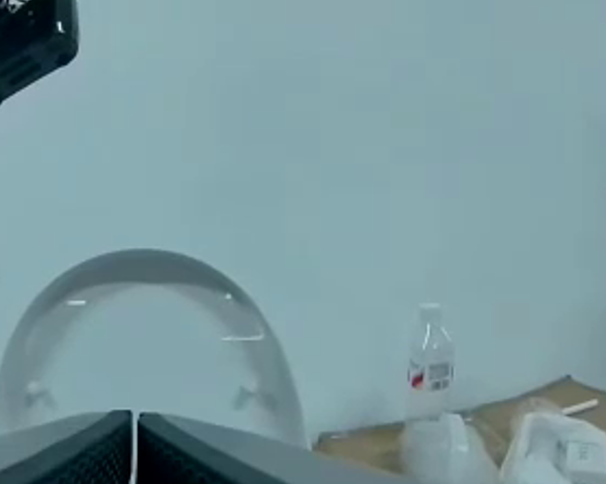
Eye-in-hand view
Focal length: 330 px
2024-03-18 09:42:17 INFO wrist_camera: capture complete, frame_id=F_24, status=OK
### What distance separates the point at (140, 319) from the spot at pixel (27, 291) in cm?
40.3

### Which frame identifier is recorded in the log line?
The recorded frame identifier is F_24.

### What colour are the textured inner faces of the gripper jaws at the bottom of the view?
The textured inner faces of the gripper jaws are black.

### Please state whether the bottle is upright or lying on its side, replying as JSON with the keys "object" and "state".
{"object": "bottle", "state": "upright"}

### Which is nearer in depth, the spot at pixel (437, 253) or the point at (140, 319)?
point at (140, 319)

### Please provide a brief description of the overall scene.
A large transparent dome-shaped object stands on the left, behind the dark jaws of a gripper at the lower edge of the view. On the right, a clear plastic bottle and some whitish plastic items rest on or near a brown surface resembling cardboard. A plain, pale wall fills the background.

